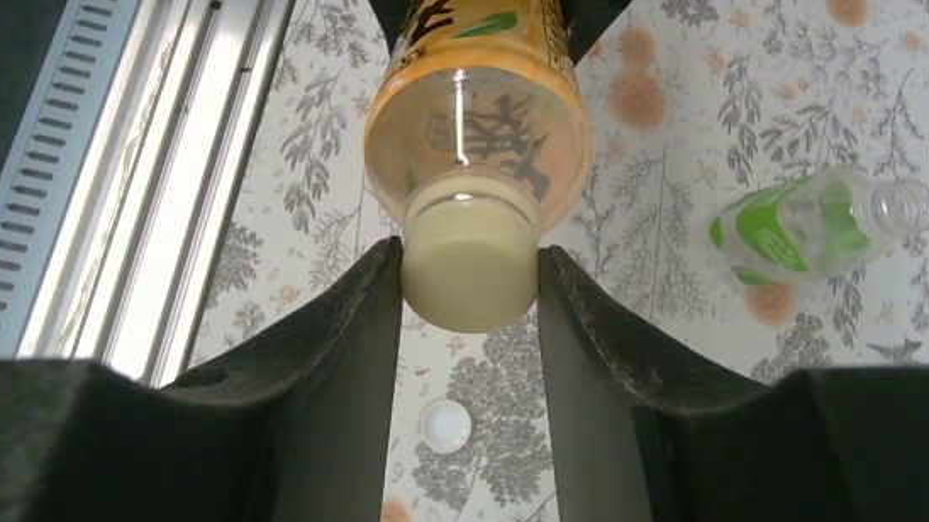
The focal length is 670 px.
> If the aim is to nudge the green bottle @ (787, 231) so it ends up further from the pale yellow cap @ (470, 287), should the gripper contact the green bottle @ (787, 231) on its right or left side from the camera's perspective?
left
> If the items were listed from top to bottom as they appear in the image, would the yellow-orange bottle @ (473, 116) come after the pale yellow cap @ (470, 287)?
no
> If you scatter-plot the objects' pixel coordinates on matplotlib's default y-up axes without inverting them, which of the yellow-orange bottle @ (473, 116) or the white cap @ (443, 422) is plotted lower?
the yellow-orange bottle
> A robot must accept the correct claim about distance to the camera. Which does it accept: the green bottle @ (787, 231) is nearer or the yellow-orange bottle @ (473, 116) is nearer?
the yellow-orange bottle is nearer
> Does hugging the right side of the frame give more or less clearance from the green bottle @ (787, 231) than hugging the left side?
less
